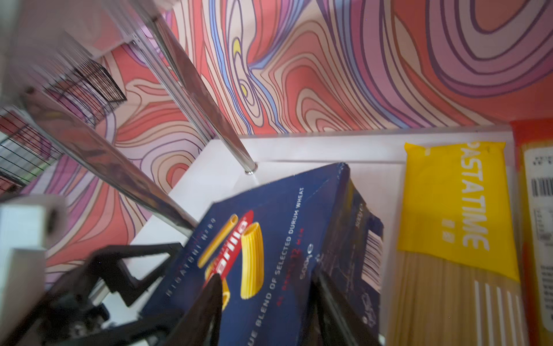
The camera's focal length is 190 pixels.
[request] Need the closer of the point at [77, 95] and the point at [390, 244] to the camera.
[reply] the point at [390, 244]
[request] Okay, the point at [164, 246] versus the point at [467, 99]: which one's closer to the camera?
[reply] the point at [164, 246]
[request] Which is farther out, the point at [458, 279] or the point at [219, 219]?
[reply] the point at [219, 219]
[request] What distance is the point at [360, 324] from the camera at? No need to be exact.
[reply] 62 millimeters
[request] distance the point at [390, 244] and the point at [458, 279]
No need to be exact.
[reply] 63 millimeters
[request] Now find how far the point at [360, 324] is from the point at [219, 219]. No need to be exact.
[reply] 184 millimeters
